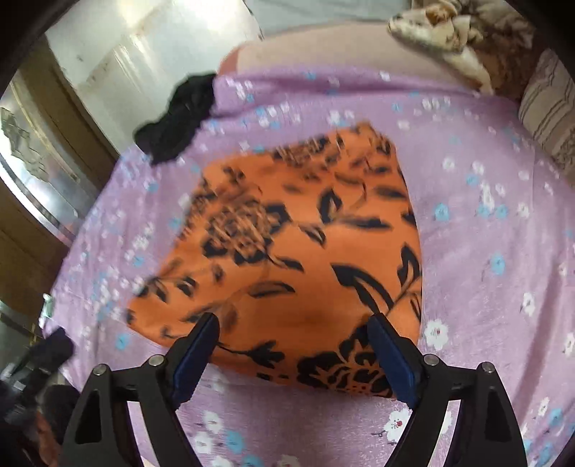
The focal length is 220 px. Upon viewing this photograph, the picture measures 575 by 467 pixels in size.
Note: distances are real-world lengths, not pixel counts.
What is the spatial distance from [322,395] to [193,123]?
64.6cm

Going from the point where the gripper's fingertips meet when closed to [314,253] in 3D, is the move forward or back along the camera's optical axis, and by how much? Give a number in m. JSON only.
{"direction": "forward", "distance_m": 0.039}

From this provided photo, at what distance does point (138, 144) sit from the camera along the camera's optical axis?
0.50 metres

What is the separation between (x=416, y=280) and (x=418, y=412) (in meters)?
0.11

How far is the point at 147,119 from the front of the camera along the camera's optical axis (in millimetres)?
829

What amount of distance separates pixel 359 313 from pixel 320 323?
0.03 metres

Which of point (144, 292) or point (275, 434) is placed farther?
point (144, 292)

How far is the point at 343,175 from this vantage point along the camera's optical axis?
0.689 feet

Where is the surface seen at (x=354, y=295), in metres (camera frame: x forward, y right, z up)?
(0.139, 0.041, -0.028)

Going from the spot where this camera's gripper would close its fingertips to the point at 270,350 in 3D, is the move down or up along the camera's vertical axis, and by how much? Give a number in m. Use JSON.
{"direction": "down", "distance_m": 0.025}

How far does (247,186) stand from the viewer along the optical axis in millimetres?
228

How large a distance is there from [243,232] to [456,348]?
0.698 feet

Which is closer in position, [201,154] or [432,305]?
[432,305]

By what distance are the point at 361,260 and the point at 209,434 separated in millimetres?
201

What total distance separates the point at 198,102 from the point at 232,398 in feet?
2.32

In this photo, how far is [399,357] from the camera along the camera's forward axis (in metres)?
0.07

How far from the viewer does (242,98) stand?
18.59 inches

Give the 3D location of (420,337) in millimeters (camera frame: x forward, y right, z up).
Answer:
(149, 105, -69)

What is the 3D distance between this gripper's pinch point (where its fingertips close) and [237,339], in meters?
0.05

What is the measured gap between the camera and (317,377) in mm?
118

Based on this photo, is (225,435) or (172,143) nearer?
(225,435)

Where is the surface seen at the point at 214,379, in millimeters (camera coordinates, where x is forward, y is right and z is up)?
(170, -69, -116)

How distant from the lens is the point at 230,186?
0.24 metres

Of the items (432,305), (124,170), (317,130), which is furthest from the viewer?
(124,170)

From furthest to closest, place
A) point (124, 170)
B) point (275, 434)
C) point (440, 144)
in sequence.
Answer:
point (124, 170), point (440, 144), point (275, 434)

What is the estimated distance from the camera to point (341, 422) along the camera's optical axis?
128mm

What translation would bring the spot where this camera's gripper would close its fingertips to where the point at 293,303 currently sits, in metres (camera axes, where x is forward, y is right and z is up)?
(0.017, 0.001, 0.002)
